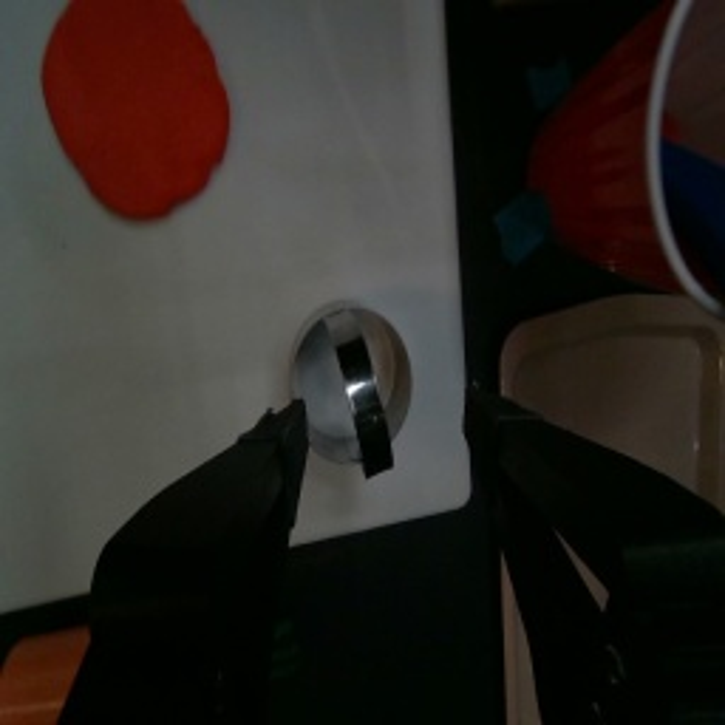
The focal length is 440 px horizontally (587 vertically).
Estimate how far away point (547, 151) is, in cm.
22.1
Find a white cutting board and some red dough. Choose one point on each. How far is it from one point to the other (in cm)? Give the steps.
White cutting board: pixel (131, 355), depth ≈ 21.3 cm
Red dough: pixel (134, 92), depth ≈ 20.2 cm
Gap across the image ≈ 9.1 cm
Depth gap = 21.3 − 20.2 = 1.1 cm
Total distance = √(gap across the image² + depth gap²) = √(9.1² + 1.1²) = 9.2 cm
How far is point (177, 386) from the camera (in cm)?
21.8
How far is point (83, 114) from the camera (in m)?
0.20
